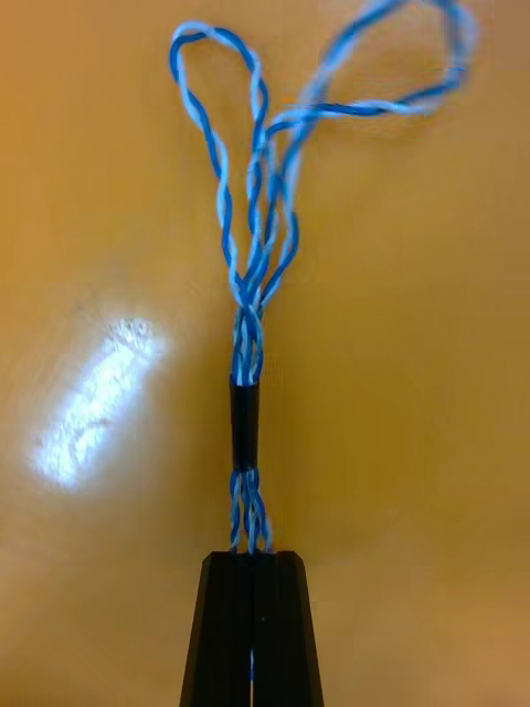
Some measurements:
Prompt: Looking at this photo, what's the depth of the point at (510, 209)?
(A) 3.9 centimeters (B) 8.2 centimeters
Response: B

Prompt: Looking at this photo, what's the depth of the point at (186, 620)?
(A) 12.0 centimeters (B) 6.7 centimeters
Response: A

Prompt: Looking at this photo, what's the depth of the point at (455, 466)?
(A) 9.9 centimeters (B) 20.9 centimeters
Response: A

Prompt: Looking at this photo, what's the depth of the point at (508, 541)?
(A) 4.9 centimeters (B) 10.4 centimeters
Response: B

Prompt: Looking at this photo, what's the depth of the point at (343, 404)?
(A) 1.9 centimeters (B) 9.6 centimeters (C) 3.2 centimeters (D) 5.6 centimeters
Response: B

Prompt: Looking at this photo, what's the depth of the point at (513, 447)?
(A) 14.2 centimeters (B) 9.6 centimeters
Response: B

